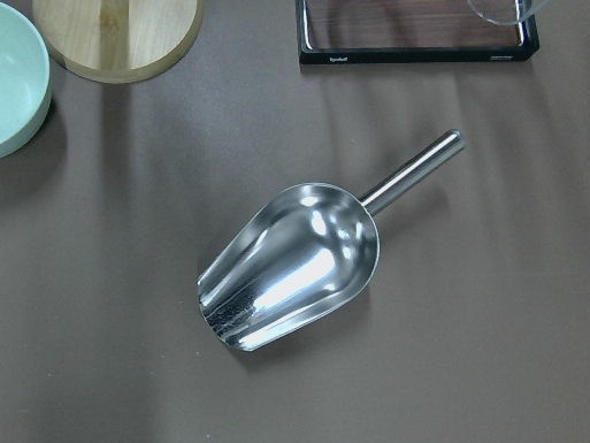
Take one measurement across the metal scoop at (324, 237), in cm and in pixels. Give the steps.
Real size ~ 20.3 cm
Endpoints: (217, 335), (410, 160)
Size in pixels = sqrt((410 - 217)**2 + (335 - 160)**2) = 261 px
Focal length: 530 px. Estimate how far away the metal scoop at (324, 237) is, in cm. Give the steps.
Distance from the camera = focal length * real size / size in pixels = 530 * 20.3 / 261 = 41.2 cm
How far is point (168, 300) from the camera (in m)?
0.429
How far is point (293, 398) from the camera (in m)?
0.416
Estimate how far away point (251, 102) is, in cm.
46.7
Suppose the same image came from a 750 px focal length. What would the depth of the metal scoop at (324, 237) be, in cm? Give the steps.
Distance from the camera = focal length * real size / size in pixels = 750 * 20.3 / 261 = 58.3 cm
